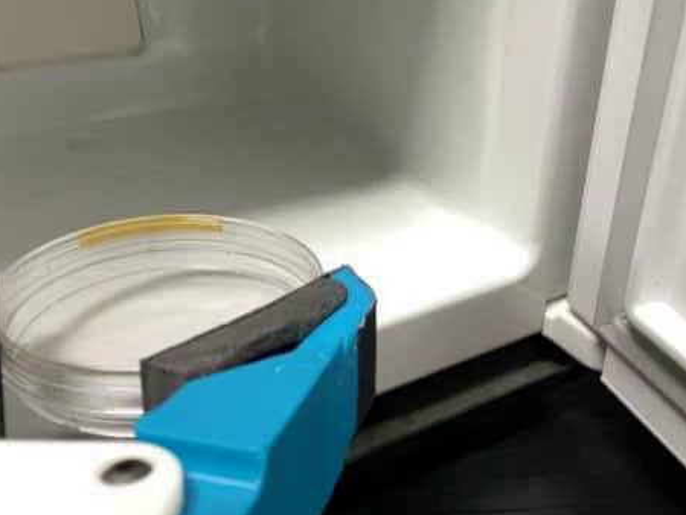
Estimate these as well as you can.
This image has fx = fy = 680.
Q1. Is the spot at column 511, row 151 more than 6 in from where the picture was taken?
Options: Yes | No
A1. Yes

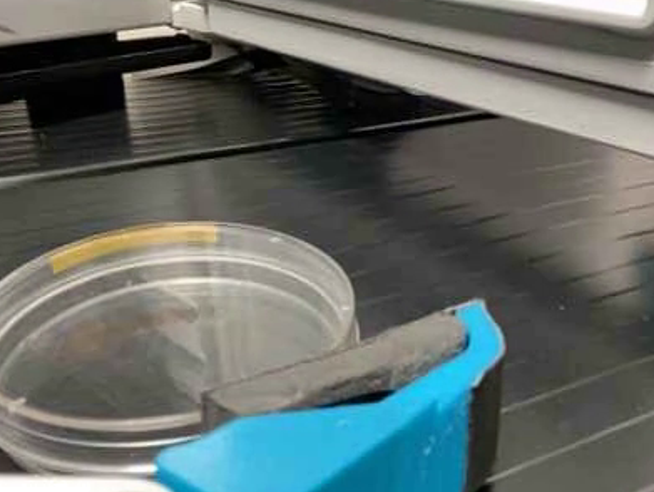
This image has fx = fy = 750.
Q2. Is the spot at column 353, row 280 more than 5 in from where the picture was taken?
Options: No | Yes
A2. Yes

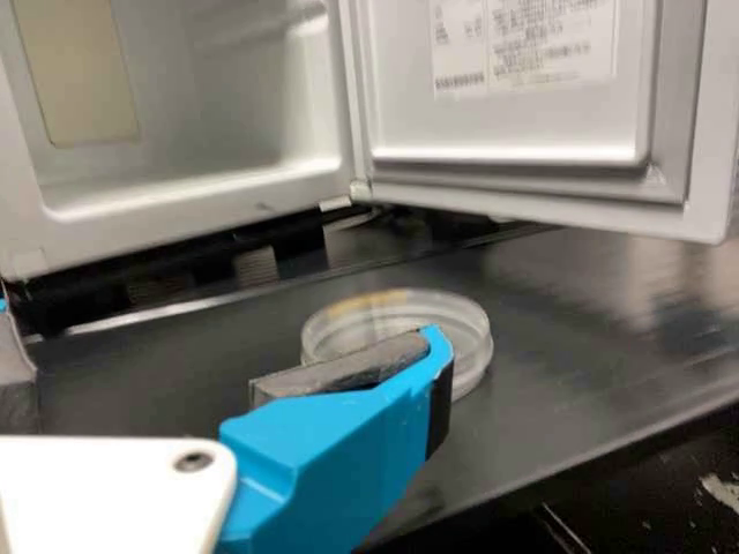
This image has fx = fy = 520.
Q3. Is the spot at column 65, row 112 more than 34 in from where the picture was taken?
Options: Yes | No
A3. No

